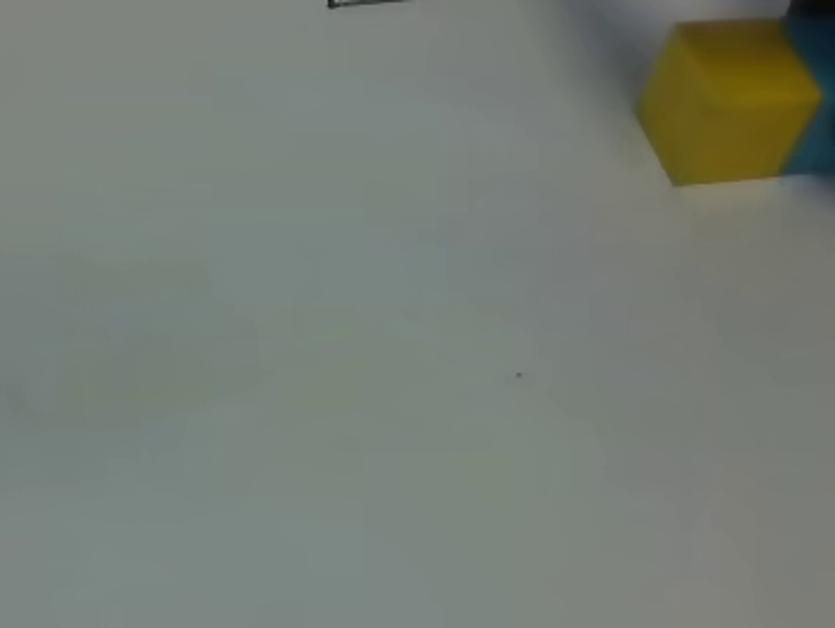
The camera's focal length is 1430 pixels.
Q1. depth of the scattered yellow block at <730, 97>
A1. It's about 46.0 cm away.

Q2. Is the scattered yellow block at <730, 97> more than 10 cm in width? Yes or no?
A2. no

